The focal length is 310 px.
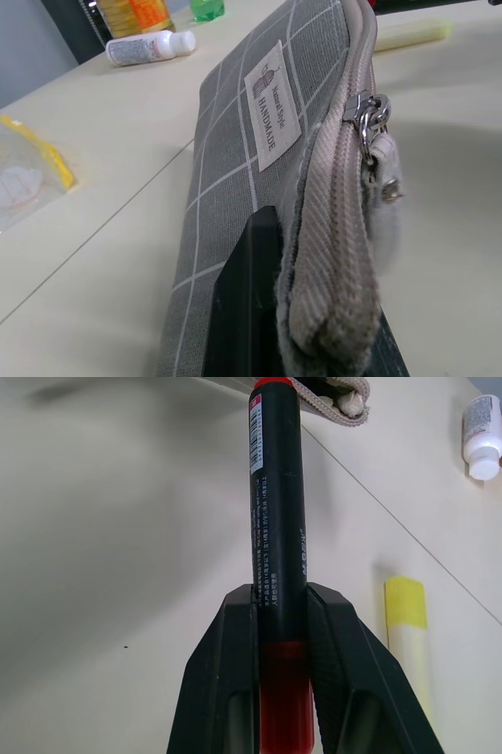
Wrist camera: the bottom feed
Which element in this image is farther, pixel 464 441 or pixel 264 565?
pixel 464 441

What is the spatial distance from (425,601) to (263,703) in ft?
0.690

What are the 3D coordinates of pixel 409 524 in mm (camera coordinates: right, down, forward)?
(147, -36, 279)

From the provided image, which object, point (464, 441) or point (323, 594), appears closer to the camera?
point (323, 594)

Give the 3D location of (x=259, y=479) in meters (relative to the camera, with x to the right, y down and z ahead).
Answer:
(0.004, -0.026, 0.094)

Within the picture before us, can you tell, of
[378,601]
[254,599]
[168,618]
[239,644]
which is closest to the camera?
[239,644]

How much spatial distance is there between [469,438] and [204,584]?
1.277 ft

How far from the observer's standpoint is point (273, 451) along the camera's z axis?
0.308 feet

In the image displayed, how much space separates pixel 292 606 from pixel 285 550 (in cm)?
1.6

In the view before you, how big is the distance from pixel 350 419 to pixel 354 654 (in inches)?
5.08

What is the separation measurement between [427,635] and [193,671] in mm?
219

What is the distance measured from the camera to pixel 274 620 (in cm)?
8.5

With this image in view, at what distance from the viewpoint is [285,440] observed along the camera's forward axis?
0.095m

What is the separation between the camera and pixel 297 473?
0.312 ft

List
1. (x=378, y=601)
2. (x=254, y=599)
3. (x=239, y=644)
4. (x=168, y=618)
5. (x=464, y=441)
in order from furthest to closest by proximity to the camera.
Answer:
1. (x=464, y=441)
2. (x=378, y=601)
3. (x=168, y=618)
4. (x=254, y=599)
5. (x=239, y=644)

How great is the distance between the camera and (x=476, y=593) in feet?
0.914

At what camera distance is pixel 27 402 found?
0.175 meters

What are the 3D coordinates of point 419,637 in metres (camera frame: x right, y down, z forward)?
(0.121, 0.050, 0.215)

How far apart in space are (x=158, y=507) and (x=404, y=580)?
178 mm

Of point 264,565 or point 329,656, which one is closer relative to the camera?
point 329,656

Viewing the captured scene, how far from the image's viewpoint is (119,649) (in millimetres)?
142

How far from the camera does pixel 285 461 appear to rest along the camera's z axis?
0.307 feet

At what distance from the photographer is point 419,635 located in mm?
215
